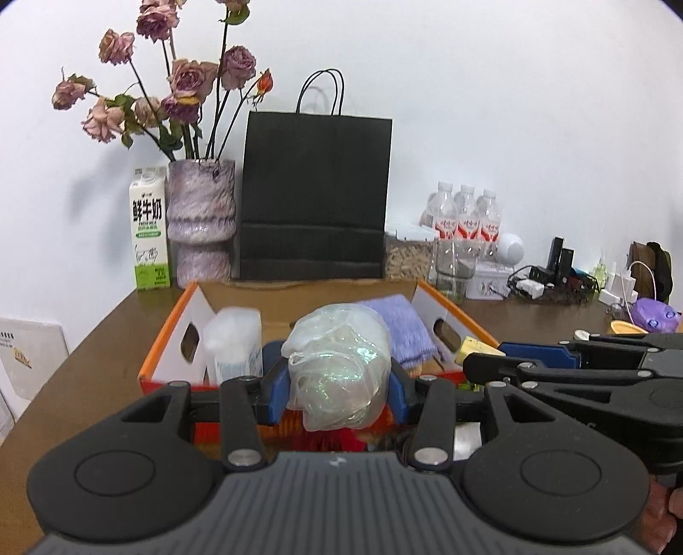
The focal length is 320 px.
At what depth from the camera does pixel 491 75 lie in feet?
1.924

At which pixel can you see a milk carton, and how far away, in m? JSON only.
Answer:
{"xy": [147, 226], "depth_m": 0.512}

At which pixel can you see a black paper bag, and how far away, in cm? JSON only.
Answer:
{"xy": [314, 197], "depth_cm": 53.4}

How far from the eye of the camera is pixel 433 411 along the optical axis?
8.0 centimetres

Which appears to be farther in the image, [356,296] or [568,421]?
[356,296]

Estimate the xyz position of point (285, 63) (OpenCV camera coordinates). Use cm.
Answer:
(-11.0, -45.4, 53.1)

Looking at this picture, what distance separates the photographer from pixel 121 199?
569 millimetres

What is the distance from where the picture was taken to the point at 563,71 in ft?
1.936

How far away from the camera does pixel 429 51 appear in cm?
55.4

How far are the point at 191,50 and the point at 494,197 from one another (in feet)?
2.475

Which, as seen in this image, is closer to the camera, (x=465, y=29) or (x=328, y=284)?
(x=328, y=284)

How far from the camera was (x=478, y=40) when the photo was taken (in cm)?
55.0

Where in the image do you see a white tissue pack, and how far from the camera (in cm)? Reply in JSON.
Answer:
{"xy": [235, 346], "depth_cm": 26.1}

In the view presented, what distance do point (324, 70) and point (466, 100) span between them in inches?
13.11

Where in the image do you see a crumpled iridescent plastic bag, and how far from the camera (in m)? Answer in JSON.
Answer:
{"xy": [337, 367], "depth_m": 0.125}

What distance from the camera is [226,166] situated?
0.503 m

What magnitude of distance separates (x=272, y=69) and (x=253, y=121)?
17.0 cm

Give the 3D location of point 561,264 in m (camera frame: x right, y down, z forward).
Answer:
(0.622, -0.060, 0.733)

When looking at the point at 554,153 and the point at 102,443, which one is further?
the point at 554,153

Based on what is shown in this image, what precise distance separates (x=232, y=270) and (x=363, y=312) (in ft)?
1.684

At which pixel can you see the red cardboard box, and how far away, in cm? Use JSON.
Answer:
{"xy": [171, 342], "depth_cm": 27.3}

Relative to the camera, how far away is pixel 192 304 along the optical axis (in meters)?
0.363
